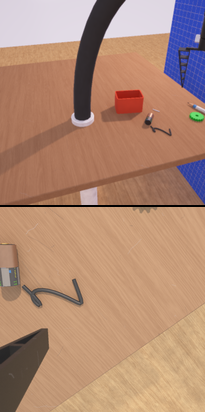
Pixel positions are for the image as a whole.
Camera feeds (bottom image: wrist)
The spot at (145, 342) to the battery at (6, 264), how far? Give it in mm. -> The distance is about 211 millimetres.
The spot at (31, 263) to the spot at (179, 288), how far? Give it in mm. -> The distance is about 198 millimetres.
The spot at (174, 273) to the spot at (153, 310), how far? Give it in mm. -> The distance is about 56 millimetres.
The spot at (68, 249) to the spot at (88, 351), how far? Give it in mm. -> The distance is about 146 millimetres.
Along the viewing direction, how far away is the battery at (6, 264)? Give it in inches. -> The camera is 11.3 inches from the battery at (6, 264).
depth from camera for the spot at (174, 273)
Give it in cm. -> Somewhere near 30.6 centimetres.
